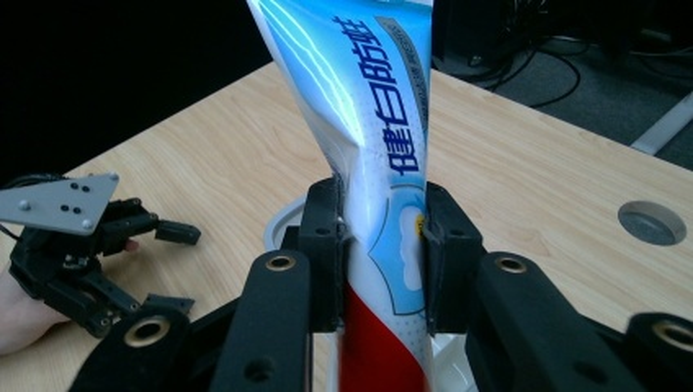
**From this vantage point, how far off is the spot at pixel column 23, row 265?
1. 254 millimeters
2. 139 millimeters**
1

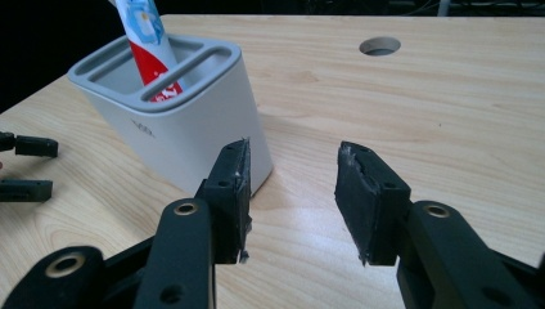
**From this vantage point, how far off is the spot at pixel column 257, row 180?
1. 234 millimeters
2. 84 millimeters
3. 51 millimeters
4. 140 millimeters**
1

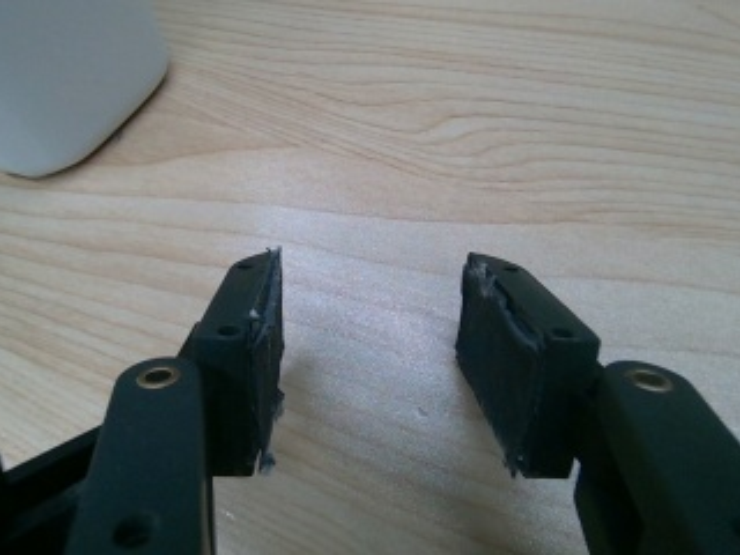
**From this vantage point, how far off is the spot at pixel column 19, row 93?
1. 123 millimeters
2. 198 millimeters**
1

